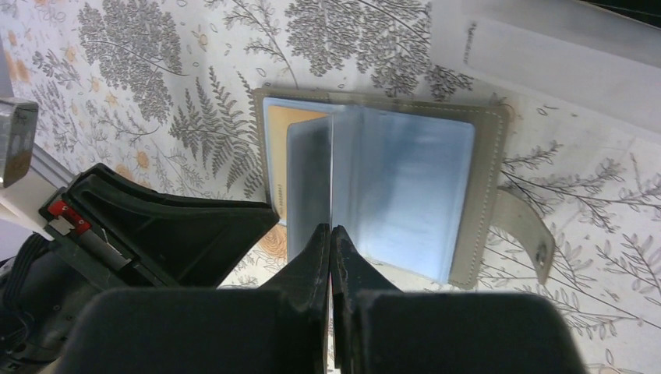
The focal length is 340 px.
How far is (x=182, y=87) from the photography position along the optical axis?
277mm

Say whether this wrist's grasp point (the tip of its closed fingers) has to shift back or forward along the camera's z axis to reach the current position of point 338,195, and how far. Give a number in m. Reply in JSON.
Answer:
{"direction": "forward", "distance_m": 0.042}

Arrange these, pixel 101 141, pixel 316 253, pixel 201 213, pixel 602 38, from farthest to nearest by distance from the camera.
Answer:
1. pixel 101 141
2. pixel 201 213
3. pixel 602 38
4. pixel 316 253

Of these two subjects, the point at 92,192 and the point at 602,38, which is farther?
the point at 92,192

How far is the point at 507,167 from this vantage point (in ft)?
0.558

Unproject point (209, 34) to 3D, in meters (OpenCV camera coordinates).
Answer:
(-0.091, -0.114, 0.244)

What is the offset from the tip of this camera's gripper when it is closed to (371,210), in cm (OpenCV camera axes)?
(2.4, -0.6, 5.9)

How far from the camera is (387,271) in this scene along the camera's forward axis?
0.227 m

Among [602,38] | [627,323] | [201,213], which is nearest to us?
[602,38]

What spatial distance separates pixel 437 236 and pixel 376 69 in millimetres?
102

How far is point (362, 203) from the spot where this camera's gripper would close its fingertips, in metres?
0.063

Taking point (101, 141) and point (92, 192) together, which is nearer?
point (92, 192)

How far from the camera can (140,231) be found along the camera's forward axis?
201mm

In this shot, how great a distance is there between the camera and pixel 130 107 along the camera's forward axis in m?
0.326

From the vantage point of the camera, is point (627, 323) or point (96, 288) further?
point (96, 288)

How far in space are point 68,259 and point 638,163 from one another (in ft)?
0.903

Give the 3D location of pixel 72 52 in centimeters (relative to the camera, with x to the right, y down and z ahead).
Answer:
(-27.3, -14.5, 34.9)

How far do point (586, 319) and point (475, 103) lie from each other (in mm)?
127

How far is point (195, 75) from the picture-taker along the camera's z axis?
0.868ft

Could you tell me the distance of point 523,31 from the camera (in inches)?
4.37

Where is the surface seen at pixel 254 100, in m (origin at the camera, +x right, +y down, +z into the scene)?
(-0.057, -0.065, 0.241)

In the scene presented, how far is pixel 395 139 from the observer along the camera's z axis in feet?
0.619

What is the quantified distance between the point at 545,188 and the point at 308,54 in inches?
5.98

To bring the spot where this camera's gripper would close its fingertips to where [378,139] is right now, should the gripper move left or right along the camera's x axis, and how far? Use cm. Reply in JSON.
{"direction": "right", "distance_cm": 2.6}

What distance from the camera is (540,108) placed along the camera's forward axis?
0.154 m

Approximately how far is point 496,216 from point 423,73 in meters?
0.085

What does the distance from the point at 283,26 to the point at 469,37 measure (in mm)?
128
